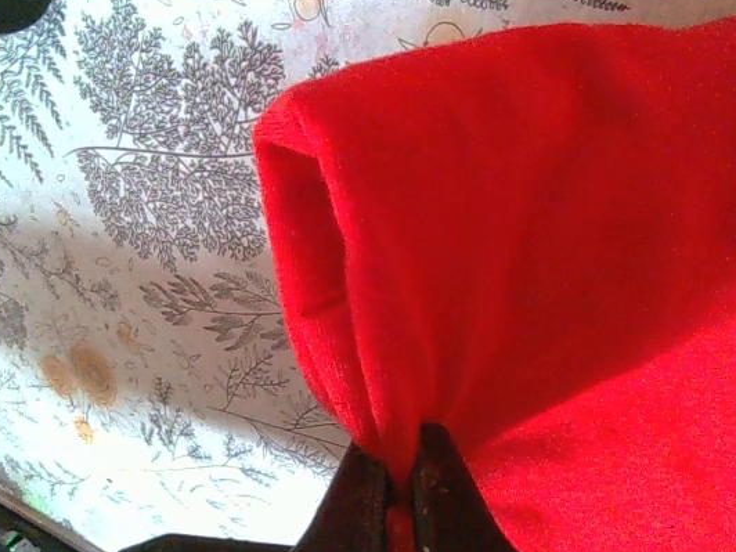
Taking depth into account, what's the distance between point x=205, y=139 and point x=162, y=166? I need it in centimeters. 2.9
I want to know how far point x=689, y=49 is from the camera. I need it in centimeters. 11.2
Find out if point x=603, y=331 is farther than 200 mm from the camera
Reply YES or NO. NO
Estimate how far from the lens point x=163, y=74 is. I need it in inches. 7.9
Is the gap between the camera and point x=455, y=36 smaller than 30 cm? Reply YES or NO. YES
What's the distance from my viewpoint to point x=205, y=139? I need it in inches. 7.9
